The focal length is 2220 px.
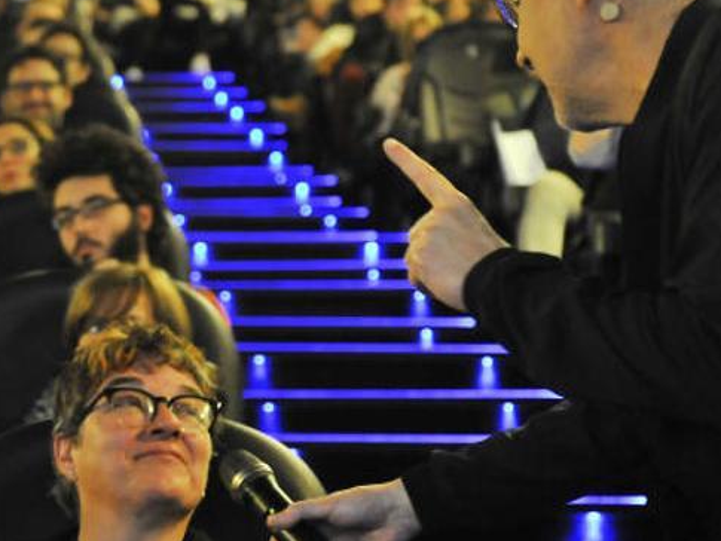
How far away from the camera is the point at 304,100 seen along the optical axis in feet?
30.8

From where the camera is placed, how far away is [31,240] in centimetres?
490

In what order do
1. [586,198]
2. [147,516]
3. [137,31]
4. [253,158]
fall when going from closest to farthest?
1. [147,516]
2. [586,198]
3. [253,158]
4. [137,31]

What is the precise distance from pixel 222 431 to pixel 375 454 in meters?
1.50

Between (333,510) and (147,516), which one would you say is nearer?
(333,510)

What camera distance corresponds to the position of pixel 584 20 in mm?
1700

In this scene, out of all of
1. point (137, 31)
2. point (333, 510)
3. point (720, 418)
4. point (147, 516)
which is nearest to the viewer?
point (720, 418)

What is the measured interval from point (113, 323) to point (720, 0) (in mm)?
1519

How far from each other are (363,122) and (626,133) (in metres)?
6.53

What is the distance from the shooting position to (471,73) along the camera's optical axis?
297 inches

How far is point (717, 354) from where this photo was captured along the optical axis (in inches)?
60.5

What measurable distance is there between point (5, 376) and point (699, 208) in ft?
8.12

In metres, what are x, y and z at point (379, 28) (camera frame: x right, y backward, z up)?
(0.08, -9.39, 1.01)

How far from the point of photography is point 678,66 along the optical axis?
1.65 m

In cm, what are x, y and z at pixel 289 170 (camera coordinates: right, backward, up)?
(-26, -816, 37)

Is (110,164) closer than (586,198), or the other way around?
(110,164)

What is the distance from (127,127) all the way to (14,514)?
12.6ft

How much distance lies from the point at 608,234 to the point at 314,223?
55.0 inches

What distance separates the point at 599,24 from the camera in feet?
5.58

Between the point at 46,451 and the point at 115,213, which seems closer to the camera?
the point at 46,451

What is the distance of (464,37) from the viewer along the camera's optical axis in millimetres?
7570

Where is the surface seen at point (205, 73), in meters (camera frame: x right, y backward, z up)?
(-0.82, -11.84, 1.05)

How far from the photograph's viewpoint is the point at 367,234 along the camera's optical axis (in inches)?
264
